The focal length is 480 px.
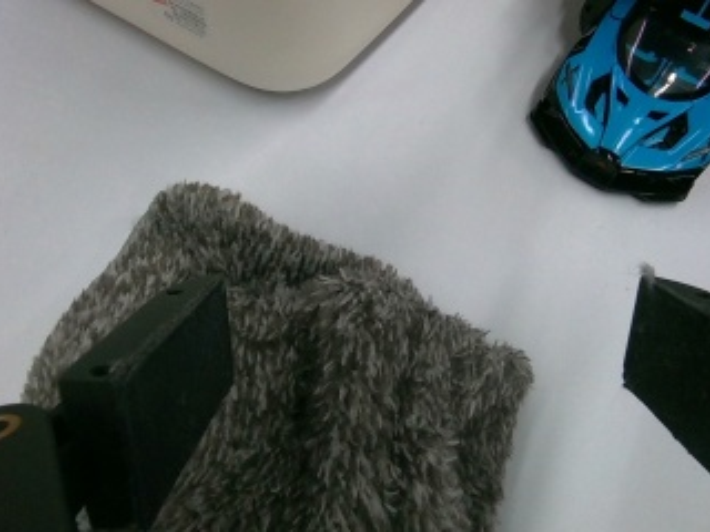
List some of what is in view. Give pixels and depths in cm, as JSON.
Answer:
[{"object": "grey fluffy cloth", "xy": [338, 366], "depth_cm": 10.6}]

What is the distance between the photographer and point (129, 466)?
0.07 m

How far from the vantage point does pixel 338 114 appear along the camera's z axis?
19.6 centimetres

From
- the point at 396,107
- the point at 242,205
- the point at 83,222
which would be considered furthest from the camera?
the point at 396,107

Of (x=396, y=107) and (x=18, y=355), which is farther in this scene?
(x=396, y=107)

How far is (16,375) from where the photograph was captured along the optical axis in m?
0.15

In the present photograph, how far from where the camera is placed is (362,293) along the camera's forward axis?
11.3cm

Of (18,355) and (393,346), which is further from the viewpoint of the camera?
(18,355)

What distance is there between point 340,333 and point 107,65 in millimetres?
171

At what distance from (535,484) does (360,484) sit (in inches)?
2.74

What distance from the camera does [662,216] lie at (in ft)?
0.57

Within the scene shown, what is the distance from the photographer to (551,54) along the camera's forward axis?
21.0cm

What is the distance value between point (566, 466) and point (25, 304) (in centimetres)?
17.8

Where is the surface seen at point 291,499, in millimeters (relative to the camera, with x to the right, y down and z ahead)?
(-14, 51, 106)

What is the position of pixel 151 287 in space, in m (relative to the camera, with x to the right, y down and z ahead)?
(-0.060, 0.006, 0.148)

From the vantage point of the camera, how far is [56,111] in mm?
196

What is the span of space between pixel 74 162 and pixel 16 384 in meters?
0.08

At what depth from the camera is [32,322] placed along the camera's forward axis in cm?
16.0
